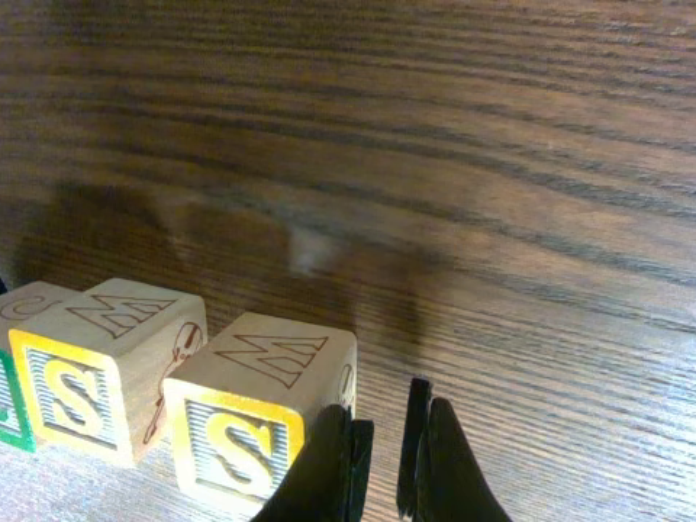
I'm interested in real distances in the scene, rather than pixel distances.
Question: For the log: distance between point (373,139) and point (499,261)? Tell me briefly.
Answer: approx 3.5 cm

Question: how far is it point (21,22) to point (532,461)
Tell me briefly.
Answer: Around 15.8 cm.

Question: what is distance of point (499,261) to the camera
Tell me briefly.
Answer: Roughly 9.4 cm from the viewpoint.

